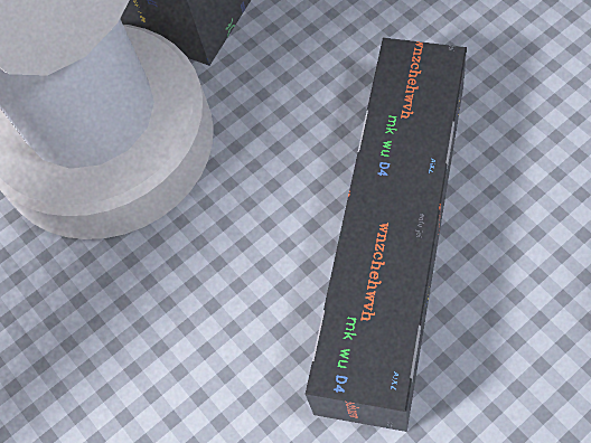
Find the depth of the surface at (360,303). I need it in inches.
15.4 inches

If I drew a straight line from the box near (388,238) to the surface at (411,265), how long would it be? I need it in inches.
0.7 inches

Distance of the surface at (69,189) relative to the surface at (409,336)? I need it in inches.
7.1 inches

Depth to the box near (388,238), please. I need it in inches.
15.9 inches

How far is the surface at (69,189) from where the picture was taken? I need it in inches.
17.3 inches

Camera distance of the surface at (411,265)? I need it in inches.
15.6 inches

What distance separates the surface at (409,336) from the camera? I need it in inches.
15.1 inches

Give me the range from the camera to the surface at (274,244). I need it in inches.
17.8 inches

